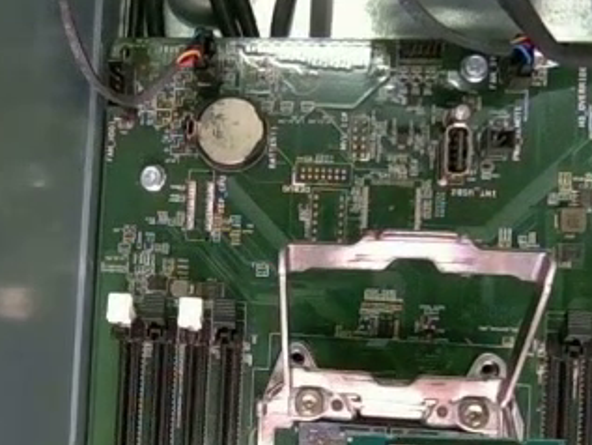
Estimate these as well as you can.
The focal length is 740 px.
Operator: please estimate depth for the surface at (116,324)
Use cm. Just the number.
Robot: 20.9
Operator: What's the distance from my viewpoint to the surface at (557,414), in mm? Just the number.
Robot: 210
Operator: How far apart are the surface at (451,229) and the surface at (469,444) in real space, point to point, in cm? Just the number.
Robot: 7.4
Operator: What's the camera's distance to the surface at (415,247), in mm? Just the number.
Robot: 164
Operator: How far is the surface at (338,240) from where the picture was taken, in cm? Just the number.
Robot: 22.0
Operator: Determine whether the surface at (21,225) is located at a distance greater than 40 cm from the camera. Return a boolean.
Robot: false
